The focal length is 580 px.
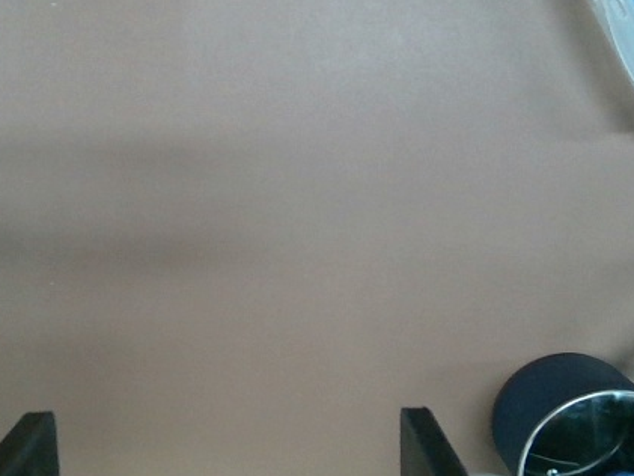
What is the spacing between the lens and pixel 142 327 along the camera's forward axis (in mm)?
612

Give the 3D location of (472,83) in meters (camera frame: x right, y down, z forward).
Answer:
(0.149, -0.150, 0.569)

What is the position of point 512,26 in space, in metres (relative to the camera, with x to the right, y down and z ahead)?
(0.185, -0.201, 0.556)

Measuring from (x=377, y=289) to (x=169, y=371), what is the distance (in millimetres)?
240

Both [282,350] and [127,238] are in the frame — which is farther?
[282,350]

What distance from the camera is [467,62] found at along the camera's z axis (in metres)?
0.562

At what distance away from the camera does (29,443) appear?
130 mm

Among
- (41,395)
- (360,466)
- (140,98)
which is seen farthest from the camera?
(360,466)

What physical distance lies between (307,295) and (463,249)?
0.167 meters

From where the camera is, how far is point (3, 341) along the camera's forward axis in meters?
0.605

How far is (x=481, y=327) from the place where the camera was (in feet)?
2.110

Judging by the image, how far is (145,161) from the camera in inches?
22.18

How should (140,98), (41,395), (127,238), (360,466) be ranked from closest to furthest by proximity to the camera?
(140,98) → (127,238) → (41,395) → (360,466)

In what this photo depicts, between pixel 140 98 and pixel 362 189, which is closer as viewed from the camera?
pixel 140 98

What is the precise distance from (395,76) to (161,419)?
0.443 meters

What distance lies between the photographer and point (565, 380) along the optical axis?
2.000 feet

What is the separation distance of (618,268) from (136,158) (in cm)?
51.0

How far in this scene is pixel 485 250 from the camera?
2.029 ft

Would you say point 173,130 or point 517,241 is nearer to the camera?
point 173,130

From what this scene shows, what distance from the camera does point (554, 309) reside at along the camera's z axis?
64.4cm

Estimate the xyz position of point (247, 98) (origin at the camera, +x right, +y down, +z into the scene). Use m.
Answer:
(-0.067, -0.135, 0.555)

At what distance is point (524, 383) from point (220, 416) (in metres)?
0.327

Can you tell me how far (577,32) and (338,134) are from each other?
0.809ft
